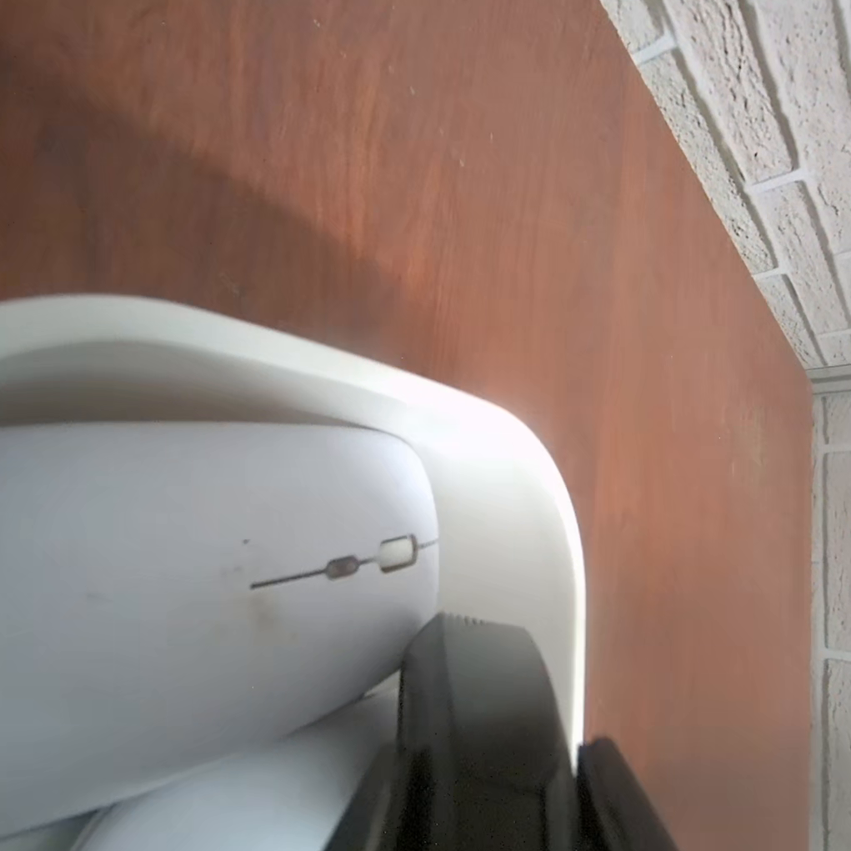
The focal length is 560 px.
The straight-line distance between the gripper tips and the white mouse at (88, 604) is 68 mm.
